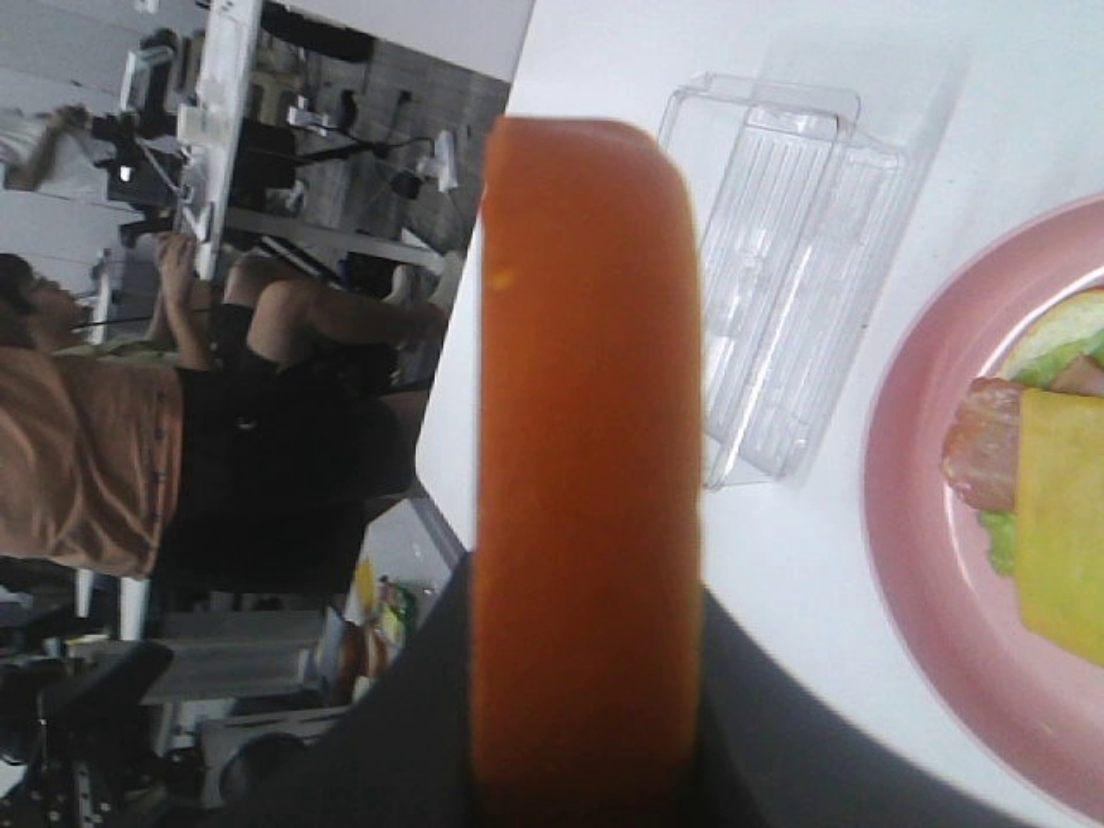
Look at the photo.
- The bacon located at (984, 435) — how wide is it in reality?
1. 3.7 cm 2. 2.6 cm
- 2
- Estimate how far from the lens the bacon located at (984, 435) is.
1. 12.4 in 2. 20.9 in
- 1
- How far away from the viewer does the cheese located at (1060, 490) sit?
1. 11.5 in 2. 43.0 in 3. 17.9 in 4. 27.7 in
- 1
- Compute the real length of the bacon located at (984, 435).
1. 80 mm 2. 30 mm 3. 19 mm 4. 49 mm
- 4
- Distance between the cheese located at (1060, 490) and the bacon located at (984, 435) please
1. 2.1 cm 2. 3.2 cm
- 2
